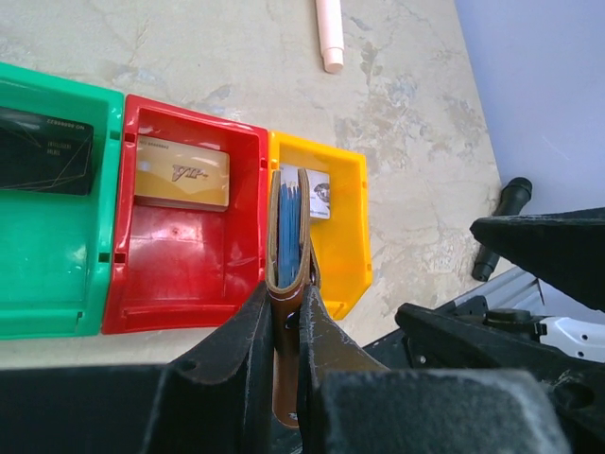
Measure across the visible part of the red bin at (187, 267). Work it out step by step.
True size: about 17.7 cm
Opposite edges: (180, 327), (202, 115)
Size in the image = sqrt((202 - 180)^2 + (327 - 115)^2) = 213 px
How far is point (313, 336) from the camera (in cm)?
9.0
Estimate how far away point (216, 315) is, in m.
0.321
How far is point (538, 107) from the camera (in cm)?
65.1
